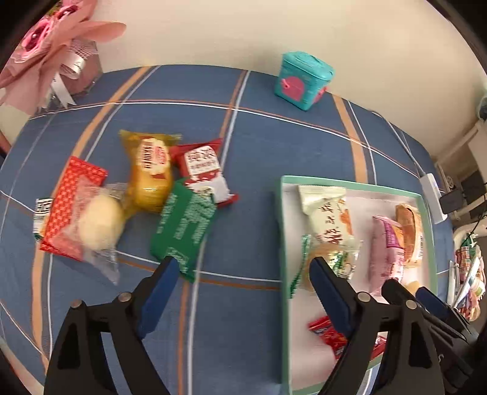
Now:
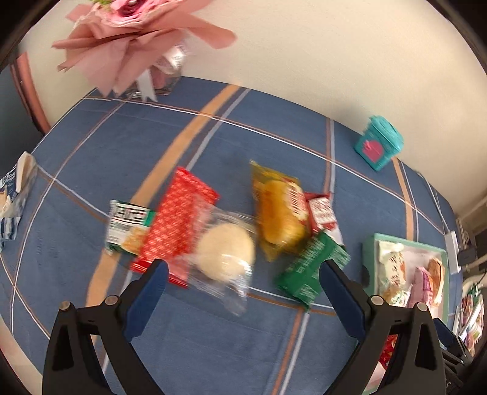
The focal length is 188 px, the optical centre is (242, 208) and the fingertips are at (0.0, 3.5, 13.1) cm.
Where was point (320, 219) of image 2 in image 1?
[196, 170]
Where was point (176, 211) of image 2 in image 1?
[67, 194]
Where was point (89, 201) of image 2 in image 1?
[26, 205]
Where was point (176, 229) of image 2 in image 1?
[68, 209]
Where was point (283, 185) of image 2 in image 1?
[138, 143]
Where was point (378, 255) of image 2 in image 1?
[299, 204]
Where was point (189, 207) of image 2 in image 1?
[76, 189]
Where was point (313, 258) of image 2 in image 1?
[168, 214]
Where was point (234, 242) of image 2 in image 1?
[95, 210]
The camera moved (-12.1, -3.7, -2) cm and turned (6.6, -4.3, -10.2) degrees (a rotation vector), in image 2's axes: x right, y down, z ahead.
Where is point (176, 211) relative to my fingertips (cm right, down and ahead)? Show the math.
Match in image 1: (67, 194)
Lens distortion: too large to triangulate
Depth by eye ≈ 18.5 cm
Right of the camera ≈ -6.8 cm
Down from the camera ≈ 0.2 cm
Offset = (right, down, depth) − fingertips = (-6.8, 0.2, 18.5) − (0.0, 3.5, 13.1) = (-6.8, -3.3, 5.4) cm
Is that point where the fingertips would close? no
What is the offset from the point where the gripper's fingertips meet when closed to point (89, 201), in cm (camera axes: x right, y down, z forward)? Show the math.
Match in image 1: (26, 205)
Lens distortion: too large to triangulate
Depth by eye ≈ 19.6 cm
Right of the camera ≈ -21.3 cm
Down from the camera ≈ -1.0 cm
Offset = (right, down, depth) − fingertips = (-21.3, -1.0, 19.6) − (0.0, 3.5, 13.1) = (-21.3, -4.5, 6.5) cm
Is that point where the fingertips would close? no
